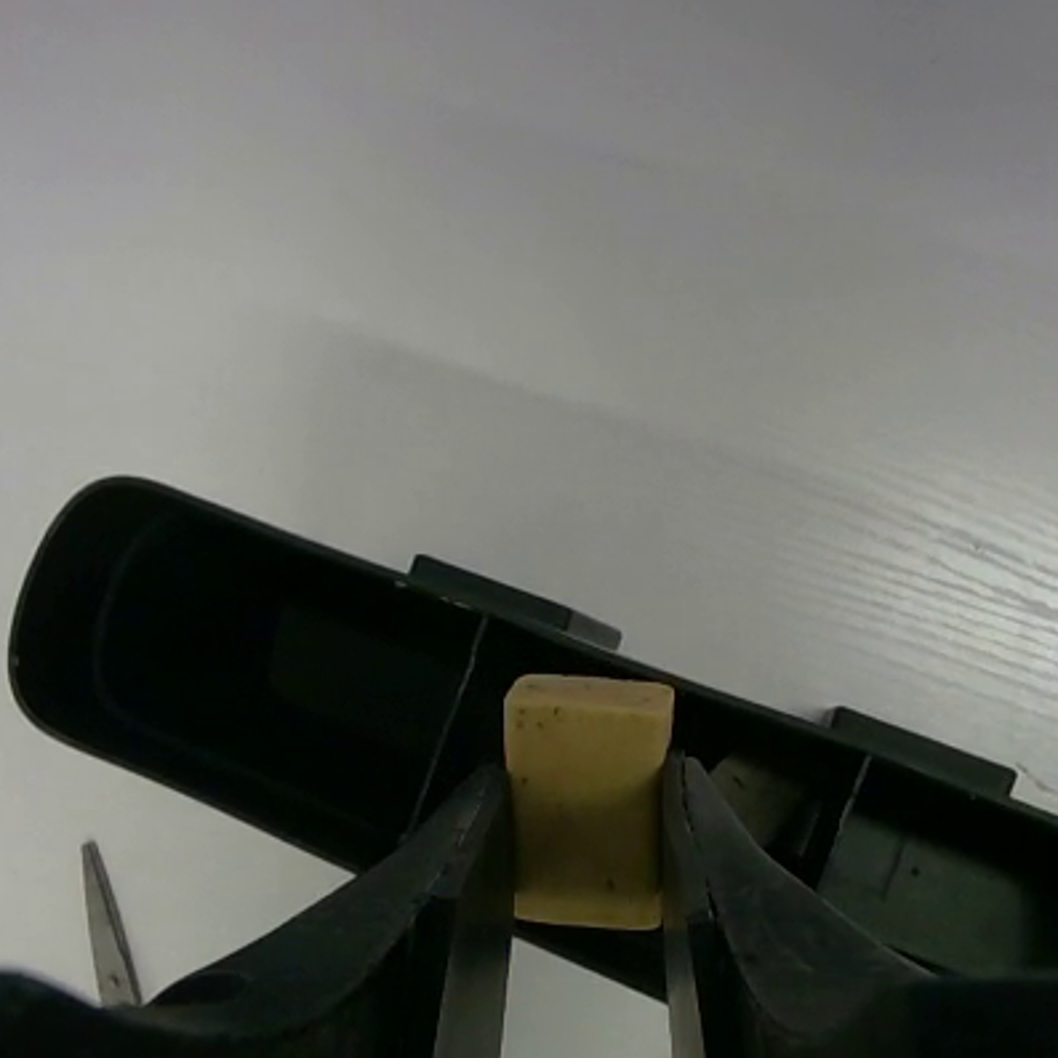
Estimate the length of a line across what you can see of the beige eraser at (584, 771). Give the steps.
Actual size ≈ 3.4 cm
Endpoints: (575, 923), (590, 678)
Size in the image = sqrt((590 - 575)^2 + (923 - 678)^2) = 245 px
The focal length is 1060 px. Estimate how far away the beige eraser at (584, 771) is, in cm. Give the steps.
Depth = focal length * actual size / size in the image = 1060 * 3.4 / 245 = 14.7 cm
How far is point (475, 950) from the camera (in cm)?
10.6
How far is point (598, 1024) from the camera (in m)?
0.272
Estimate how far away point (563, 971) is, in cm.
27.4
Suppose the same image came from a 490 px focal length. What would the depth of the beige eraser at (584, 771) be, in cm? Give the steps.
Depth = focal length * actual size / size in the image = 490 * 3.4 / 245 = 6.8 cm
